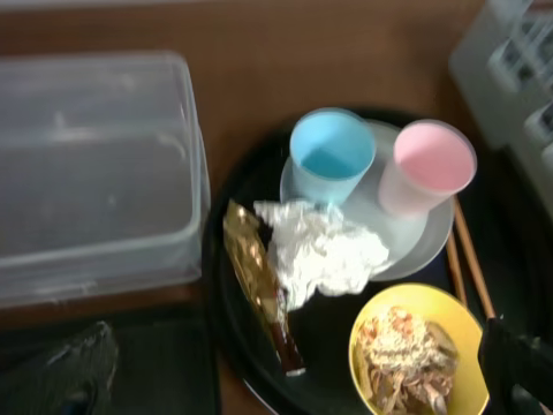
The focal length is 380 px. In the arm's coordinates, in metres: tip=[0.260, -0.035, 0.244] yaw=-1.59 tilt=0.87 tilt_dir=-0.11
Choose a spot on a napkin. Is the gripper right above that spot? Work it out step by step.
Napkin: at (318, 250)
Where the gripper would land: (267, 363)
Gap right in the picture ≈ 0.040 m
Gap up in the picture ≈ 0.095 m
Picture right, in the arm's axes = (cos(yaw), sin(yaw)) = (cos(-1.59), sin(-1.59)) = (-0.019, -1.000)
Picture up, in the arm's axes = (-sin(yaw), cos(yaw)) = (1.000, -0.019)
Move = gap right × picture right + gap up × picture up = 0.040 × (-0.019, -1.000) + 0.095 × (1.000, -0.019) = (0.094, -0.042) m
New position = tip + move = (0.260, -0.035) + (0.094, -0.042) = (0.354, -0.077) m
Length of the move = √(0.094² + (-0.042)²) = 0.103 m
Lined up (within 0.02 m)? 0.103 ≥ 0.02, so no
